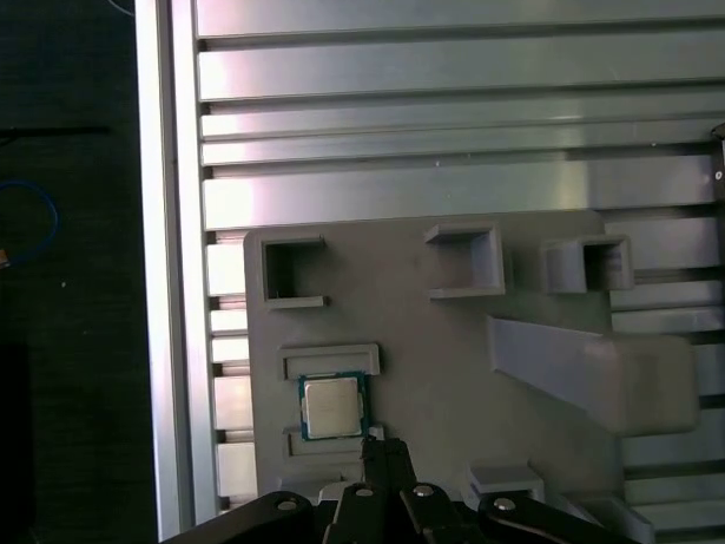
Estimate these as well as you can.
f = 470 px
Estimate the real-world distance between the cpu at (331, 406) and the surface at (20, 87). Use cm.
129.6

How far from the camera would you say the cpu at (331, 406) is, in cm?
25.8

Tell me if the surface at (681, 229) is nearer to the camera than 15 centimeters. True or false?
false

